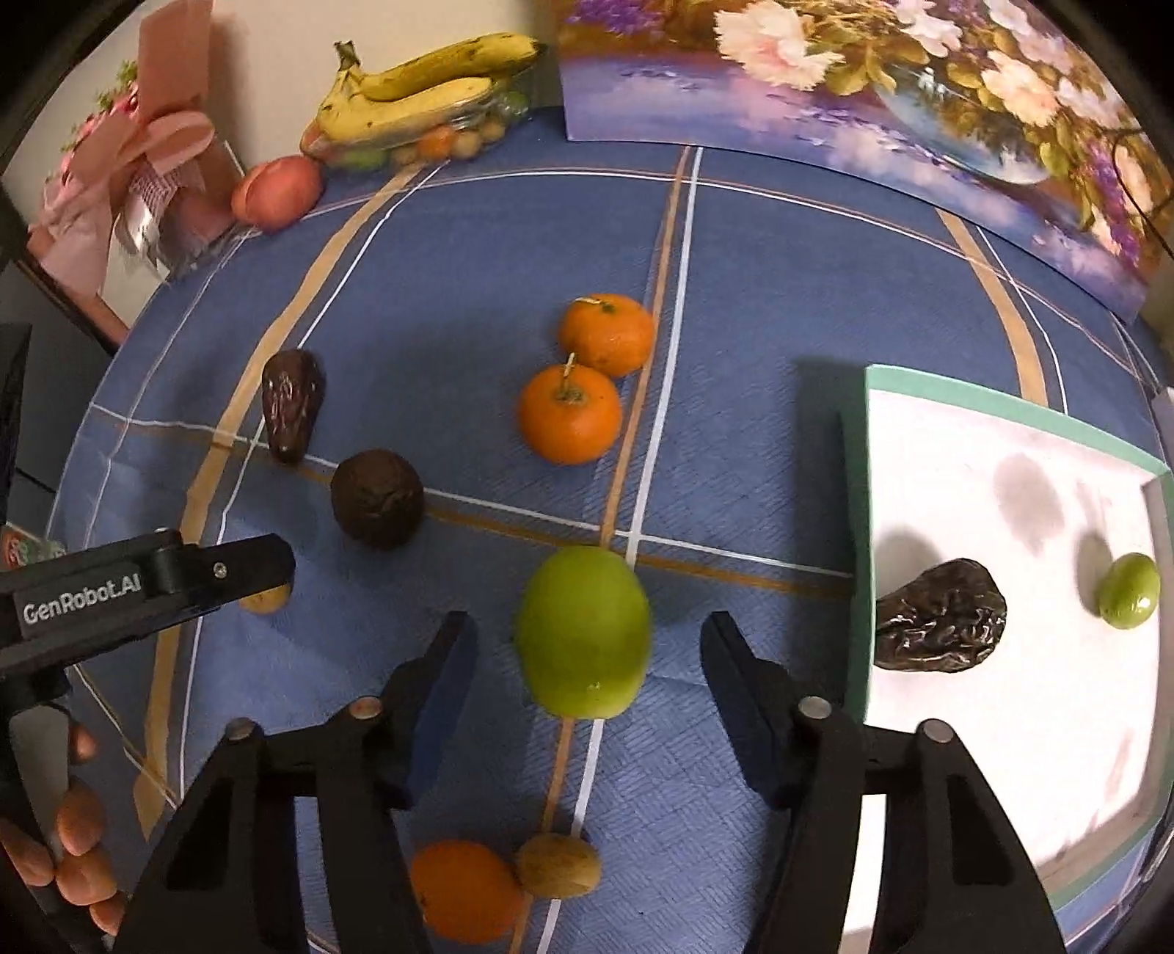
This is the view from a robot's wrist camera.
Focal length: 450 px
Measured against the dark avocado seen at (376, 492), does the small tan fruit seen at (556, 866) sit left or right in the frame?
Right
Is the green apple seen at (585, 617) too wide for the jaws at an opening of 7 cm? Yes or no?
No
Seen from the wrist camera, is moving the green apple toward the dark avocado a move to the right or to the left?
Left
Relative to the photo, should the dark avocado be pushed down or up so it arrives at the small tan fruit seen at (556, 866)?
Down
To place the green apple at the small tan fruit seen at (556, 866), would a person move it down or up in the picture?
Down
